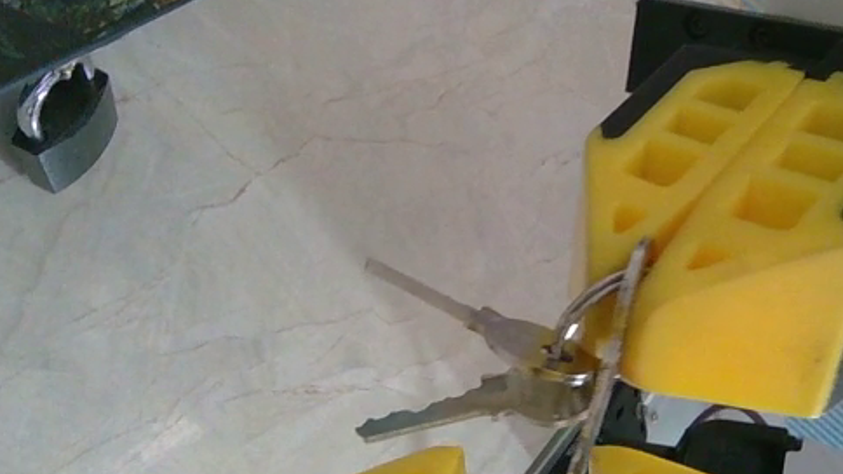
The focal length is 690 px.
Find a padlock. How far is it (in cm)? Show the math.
Location: (67, 112)
Edge pixels: (19, 156), (112, 92)
Size in pixels = √((112 − 19)² + (156 − 92)²) = 113 px
Real size ≈ 3.1 cm
Distance from the camera = focal length × real size ÷ size in pixels = 690 × 3.1 ÷ 113 = 18.9 cm
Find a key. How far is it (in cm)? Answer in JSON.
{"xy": [551, 403], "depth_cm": 10.0}
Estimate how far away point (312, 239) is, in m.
0.300
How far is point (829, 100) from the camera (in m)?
0.119
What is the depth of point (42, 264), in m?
0.209
